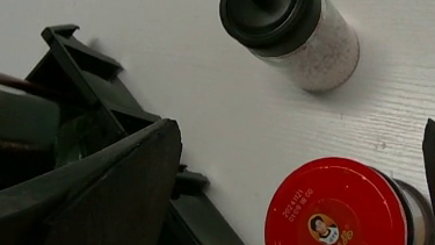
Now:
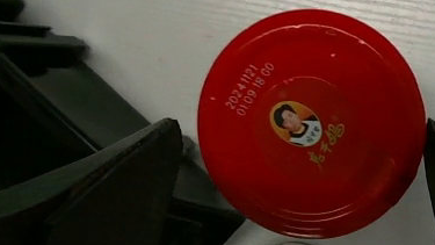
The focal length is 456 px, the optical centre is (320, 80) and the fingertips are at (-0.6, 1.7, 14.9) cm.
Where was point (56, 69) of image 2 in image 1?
[186, 195]
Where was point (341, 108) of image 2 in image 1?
[351, 220]
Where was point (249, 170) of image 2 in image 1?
out of view
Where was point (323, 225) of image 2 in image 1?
out of view
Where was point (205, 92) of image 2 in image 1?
[271, 206]
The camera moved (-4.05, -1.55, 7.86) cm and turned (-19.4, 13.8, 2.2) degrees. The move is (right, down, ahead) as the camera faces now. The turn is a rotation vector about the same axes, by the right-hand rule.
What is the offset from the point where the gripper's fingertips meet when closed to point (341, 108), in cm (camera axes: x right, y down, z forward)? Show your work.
Same point in image 1: (351, 220)
Lens distortion: small
Corrected for the turn = (351, 220) rotated by (19.4, -13.8, -2.2) degrees = (243, 62)
Parallax in x = 243 - 341 = -98 px
Pixels from centre = 243 - 320 = -77 px
Depth = (focal length * move right - pixels from centre * move ahead) / parallax = (456 * (-4.05) - (-77) * 7.86) / (-98) = (-1846.8 - (-605.22)) / (-98) = -1241.58 / (-98) = 12.7 cm
Right of the camera = (x - centre x) * depth / focal length = (341 - 320) * 12.7 / 456 = 0.6 cm
Down from the camera = (y - centre y) * depth / focal length = (108 - 80) * 12.7 / 456 = 0.8 cm
Offset = (right, down, depth) - fingertips = (0.6, 0.8, 12.7) - (-0.6, 1.7, 14.9) = (1.2, -0.9, -2.2) cm
Between the fingers? no
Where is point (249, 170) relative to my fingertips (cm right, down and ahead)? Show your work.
Same point in image 1: out of view, so can't triangulate
Estimated depth ≈ 13.1 cm
Right of the camera = (x - centre x) * depth / focal length = (249 - 320) * 13.1 / 456 = -2.0 cm
Down from the camera = (y - centre y) * depth / focal length = (170 - 80) * 13.1 / 456 = 2.6 cm
Offset = (right, down, depth) - fingertips = (-2.0, 2.6, 13.1) - (-0.6, 1.7, 14.9) = (-1.4, 0.9, -1.8) cm
Between the fingers? yes
